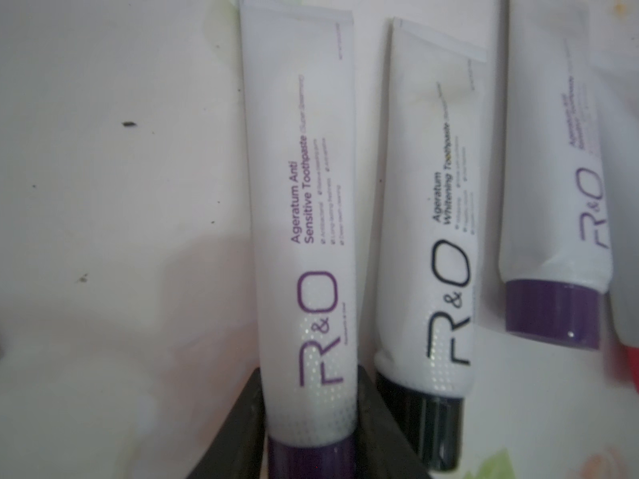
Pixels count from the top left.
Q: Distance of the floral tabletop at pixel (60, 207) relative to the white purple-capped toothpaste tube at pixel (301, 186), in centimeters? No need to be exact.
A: Roughly 8 centimeters in a straight line.
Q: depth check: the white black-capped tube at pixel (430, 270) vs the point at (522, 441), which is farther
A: That would be the point at (522, 441).
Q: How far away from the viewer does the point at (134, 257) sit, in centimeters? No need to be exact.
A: Roughly 9 centimeters from the viewpoint.
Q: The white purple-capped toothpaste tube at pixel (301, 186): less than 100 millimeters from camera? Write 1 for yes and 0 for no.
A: 1
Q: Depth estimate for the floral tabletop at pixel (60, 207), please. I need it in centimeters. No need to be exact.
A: Its depth is about 9 centimeters.
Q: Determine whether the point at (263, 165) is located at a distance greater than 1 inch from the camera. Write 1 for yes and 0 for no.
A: 1
